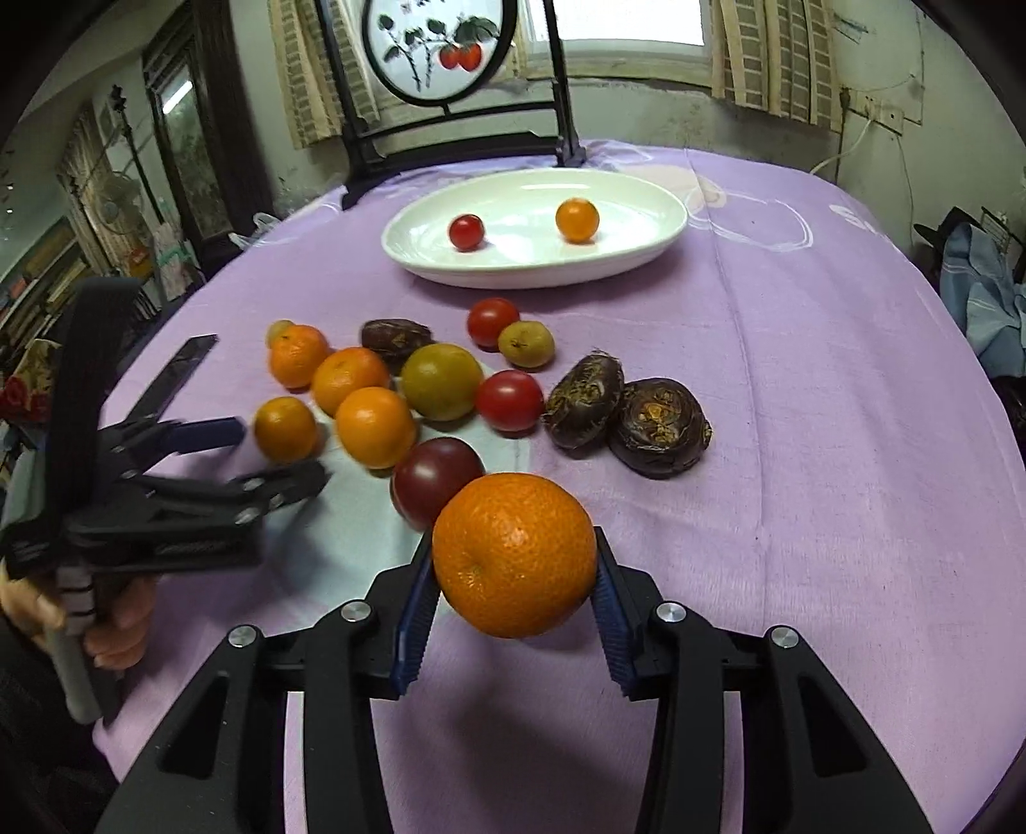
(1) The yellowish orange seen at (286, 428) sits toward which compass direction, west or east, if this photo was taken with the camera level and looking south?
A: west B: east
Solution: B
(2) If this photo were flipped top-to-bottom, on which side would the yellowish orange seen at (286, 428) appear, left or right?
A: right B: left
Solution: B
